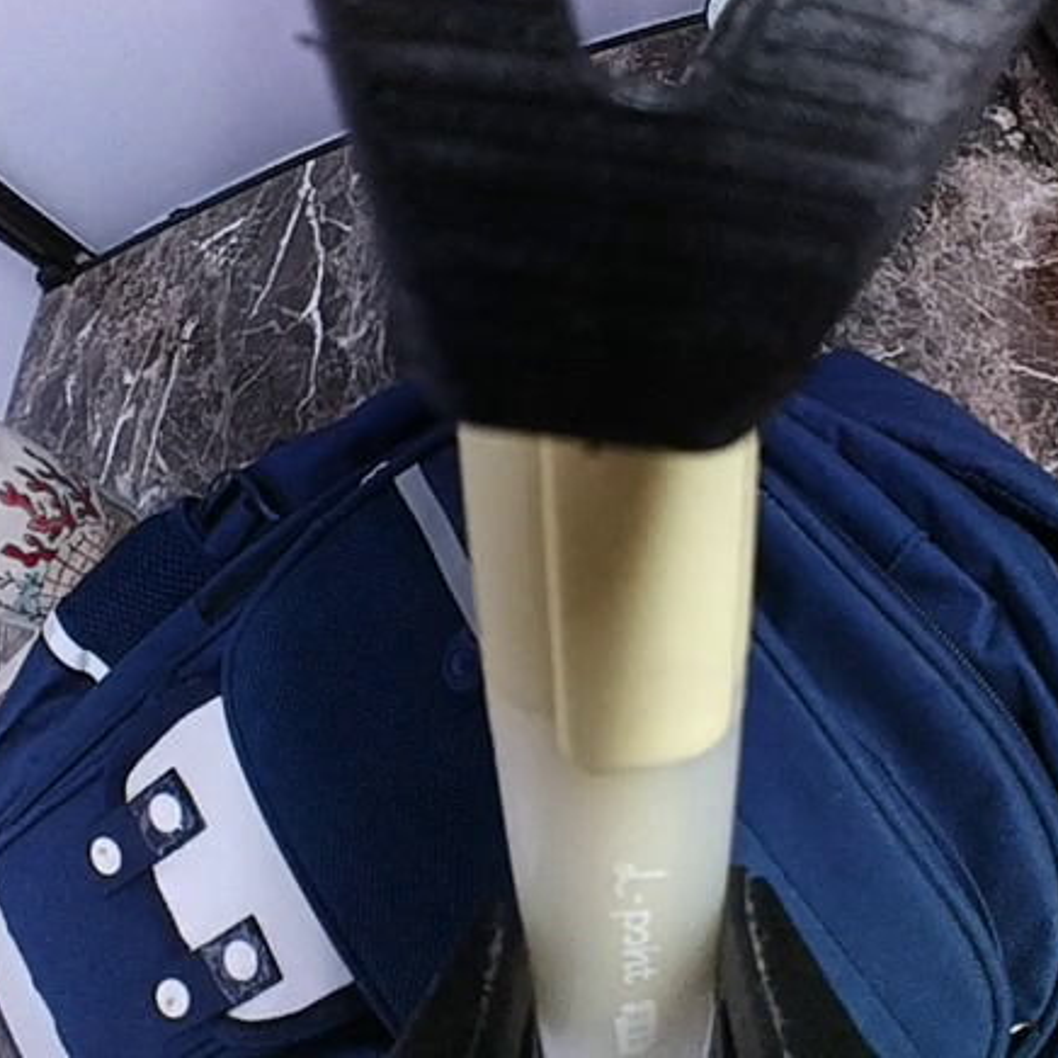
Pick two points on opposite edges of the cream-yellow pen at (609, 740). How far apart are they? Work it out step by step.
Real size ≈ 2.1 cm
Edge pixels: (493, 740), (741, 740)
Size in pixels = 741 - 493 = 248 px
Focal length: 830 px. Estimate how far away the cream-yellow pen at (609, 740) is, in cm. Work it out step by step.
Distance = focal length * real size / size in pixels = 830 * 2.1 / 248 = 7.0 cm
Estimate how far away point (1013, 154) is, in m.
0.311
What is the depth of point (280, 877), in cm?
23.3
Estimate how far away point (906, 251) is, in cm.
31.2
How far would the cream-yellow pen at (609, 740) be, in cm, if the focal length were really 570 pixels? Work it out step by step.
Distance = focal length * real size / size in pixels = 570 * 2.1 / 248 = 4.8 cm
